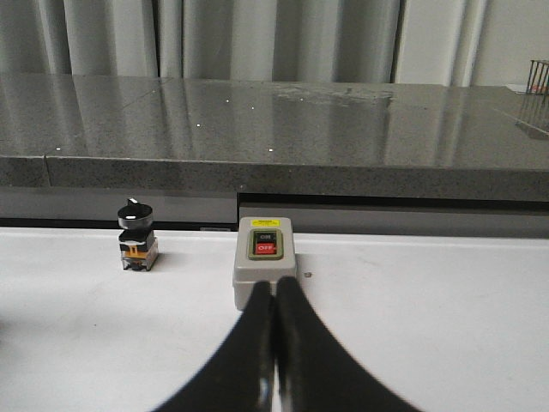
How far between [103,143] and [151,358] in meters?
0.308

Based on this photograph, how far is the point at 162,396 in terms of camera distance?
302mm

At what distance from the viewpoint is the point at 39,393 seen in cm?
30.4

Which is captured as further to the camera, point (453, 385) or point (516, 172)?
point (516, 172)

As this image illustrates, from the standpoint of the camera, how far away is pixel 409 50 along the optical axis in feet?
3.469

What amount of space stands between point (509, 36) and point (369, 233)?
79.8 cm

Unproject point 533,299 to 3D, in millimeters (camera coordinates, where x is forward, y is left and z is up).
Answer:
(404, -244, -98)

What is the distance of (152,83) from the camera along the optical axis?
99.8 centimetres

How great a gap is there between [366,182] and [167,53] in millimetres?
783

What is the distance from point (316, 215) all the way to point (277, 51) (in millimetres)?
733

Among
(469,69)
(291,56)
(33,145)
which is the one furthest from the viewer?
(291,56)

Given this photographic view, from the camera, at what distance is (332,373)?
71 mm

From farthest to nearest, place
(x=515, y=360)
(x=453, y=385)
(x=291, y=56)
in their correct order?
(x=291, y=56), (x=515, y=360), (x=453, y=385)

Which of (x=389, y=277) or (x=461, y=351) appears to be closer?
(x=461, y=351)

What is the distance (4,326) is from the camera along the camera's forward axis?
1.217 ft

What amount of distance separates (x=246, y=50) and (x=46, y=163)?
75.5 cm

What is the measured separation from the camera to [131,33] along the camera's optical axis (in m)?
1.053

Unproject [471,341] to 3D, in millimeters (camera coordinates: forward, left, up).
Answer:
(352, -161, -120)

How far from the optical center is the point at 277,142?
0.568m

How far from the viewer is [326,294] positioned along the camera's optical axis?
1.348ft

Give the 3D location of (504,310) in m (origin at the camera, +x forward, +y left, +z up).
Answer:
(0.389, -0.208, -0.104)

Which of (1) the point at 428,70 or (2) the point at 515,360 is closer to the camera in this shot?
(2) the point at 515,360

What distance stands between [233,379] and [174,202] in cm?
46.3
